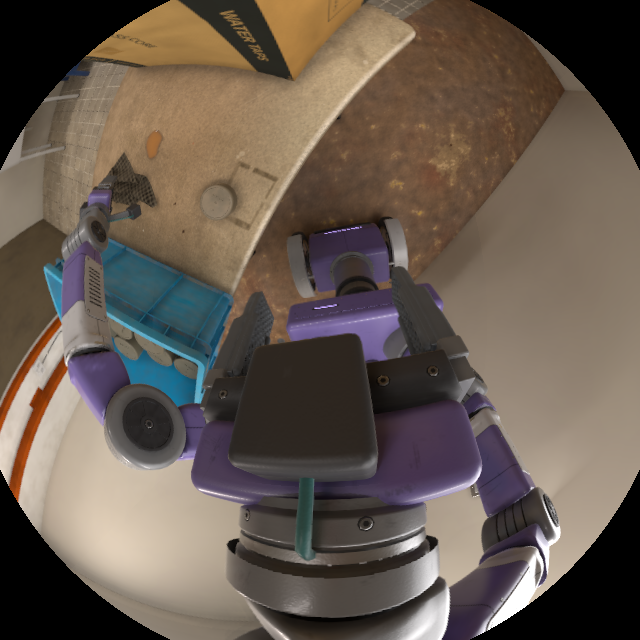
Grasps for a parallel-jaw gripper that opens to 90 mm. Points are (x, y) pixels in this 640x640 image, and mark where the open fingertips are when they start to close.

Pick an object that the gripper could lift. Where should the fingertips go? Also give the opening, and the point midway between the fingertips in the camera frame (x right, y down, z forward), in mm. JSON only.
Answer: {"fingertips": [[214, 182], [226, 218]], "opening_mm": 90, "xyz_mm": [-216, -258, 376]}

